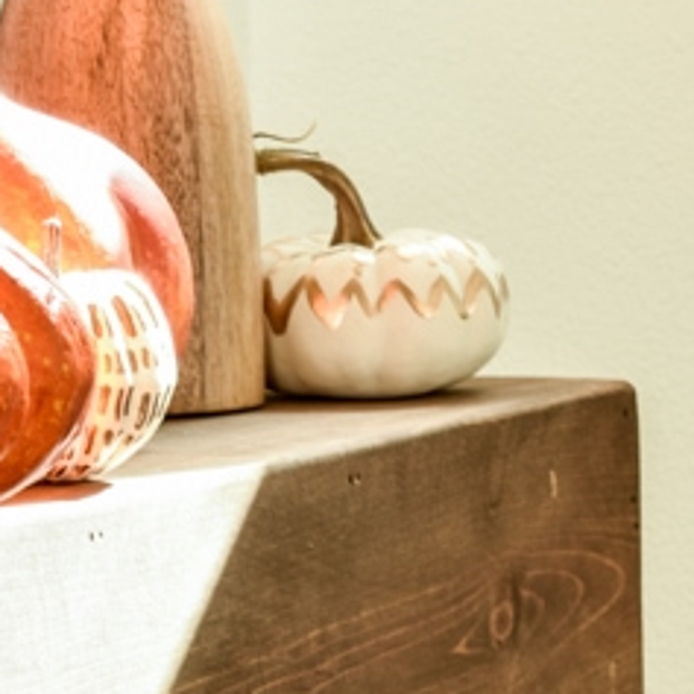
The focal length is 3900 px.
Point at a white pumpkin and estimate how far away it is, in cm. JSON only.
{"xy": [376, 300], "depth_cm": 154.5}
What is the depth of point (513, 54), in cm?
193.7
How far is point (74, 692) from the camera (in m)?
1.289
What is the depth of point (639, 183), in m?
1.933
